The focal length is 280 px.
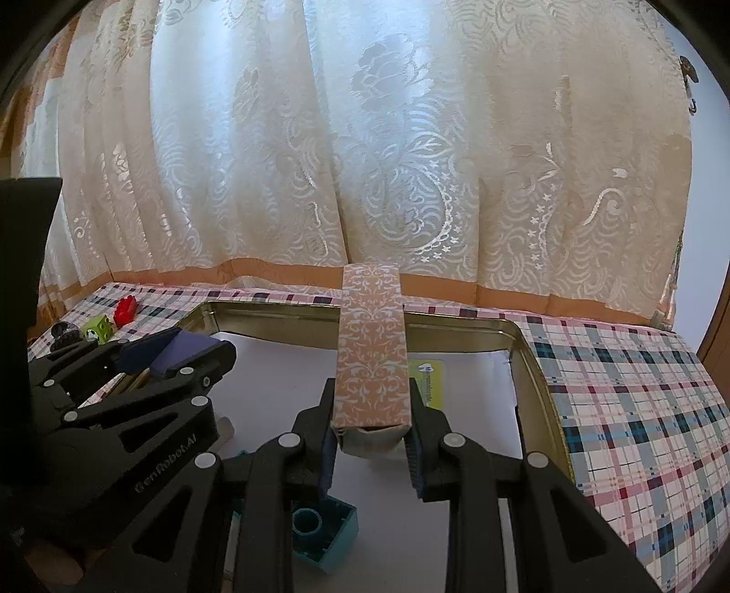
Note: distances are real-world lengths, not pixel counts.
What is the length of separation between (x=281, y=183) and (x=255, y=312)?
15.3 cm

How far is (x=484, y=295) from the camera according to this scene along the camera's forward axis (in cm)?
31.2

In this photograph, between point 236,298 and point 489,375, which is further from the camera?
point 236,298

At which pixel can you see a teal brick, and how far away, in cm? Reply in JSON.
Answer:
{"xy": [321, 534], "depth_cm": 8.6}

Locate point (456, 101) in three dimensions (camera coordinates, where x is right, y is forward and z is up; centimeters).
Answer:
(8.2, 19.6, 19.8)

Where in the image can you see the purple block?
(191,349)

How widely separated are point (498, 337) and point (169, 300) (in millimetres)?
451

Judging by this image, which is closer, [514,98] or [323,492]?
[323,492]

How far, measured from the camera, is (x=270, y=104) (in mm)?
224

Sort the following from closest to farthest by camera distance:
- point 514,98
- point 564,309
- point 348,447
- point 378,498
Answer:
point 348,447 → point 378,498 → point 514,98 → point 564,309

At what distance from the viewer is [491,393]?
0.192 metres

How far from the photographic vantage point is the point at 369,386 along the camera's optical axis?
0.301 feet

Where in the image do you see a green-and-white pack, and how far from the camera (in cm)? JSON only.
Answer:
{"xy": [426, 383], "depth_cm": 17.7}

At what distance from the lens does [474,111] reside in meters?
0.202

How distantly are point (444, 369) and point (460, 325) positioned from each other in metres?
0.038

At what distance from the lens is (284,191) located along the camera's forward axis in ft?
0.950

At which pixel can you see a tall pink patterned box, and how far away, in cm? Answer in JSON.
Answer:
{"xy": [372, 329], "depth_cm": 10.7}

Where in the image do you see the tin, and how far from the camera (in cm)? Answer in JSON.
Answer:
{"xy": [297, 314], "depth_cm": 23.8}

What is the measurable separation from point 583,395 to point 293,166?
368 mm

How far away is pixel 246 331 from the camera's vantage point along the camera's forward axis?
0.836 ft

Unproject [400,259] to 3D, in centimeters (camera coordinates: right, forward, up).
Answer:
(3.7, 31.7, 6.3)

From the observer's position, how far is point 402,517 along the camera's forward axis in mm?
124
